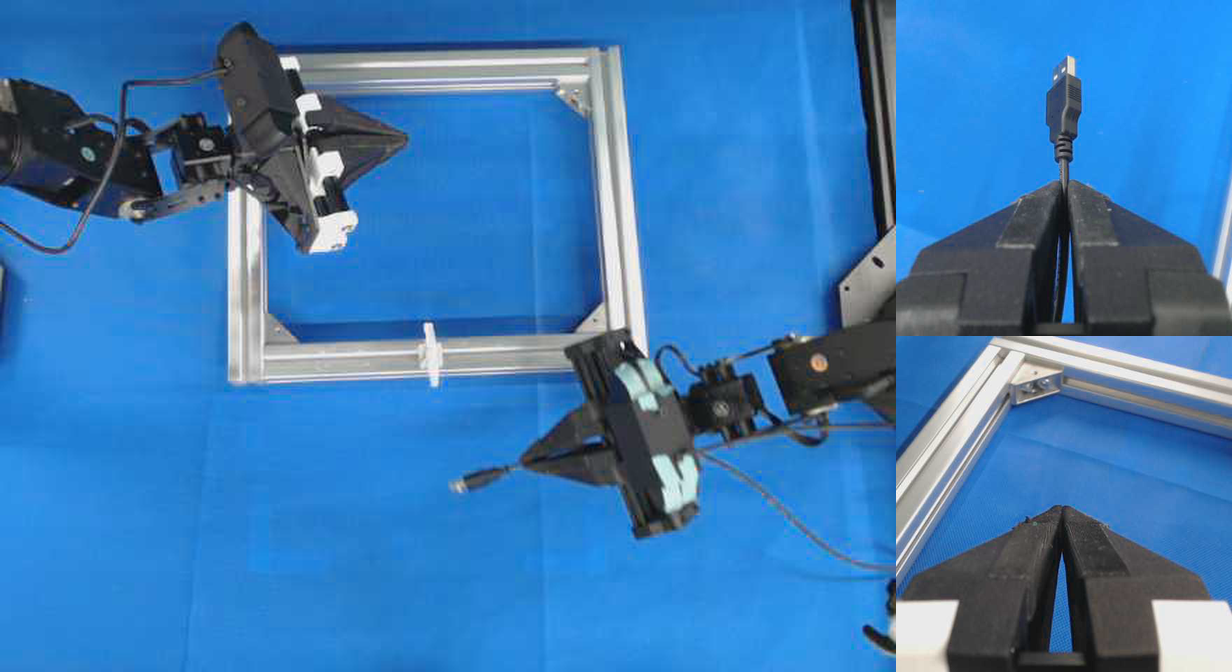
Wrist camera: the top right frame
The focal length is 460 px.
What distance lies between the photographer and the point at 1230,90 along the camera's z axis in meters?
0.27

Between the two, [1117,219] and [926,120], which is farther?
[926,120]

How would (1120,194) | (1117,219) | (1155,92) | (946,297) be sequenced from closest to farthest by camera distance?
(946,297)
(1117,219)
(1120,194)
(1155,92)

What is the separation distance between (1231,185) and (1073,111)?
11.9 centimetres

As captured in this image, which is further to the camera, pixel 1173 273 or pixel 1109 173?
pixel 1109 173

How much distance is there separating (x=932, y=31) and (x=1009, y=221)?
212mm

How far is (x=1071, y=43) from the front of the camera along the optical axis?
28.1 cm

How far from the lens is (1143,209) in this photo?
0.24 m

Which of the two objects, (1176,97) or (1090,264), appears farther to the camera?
(1176,97)

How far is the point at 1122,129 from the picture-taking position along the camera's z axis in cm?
25.9

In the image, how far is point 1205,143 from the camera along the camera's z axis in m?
0.26

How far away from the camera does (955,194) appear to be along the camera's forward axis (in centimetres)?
23.7

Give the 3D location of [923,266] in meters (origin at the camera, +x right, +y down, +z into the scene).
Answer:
(-0.023, 0.016, 0.074)

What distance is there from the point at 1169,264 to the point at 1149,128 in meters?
0.19

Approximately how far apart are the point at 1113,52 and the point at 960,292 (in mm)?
235

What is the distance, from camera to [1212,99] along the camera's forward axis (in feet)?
0.89

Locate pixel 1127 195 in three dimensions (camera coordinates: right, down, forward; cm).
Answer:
(3.4, 1.5, 24.2)

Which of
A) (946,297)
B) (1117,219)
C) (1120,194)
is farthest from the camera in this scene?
(1120,194)

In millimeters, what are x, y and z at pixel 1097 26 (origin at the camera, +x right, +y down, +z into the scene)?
(21, -89, 288)

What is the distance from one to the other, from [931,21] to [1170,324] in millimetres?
264

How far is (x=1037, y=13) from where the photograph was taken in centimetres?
28.9

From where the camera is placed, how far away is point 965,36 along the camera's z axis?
279mm
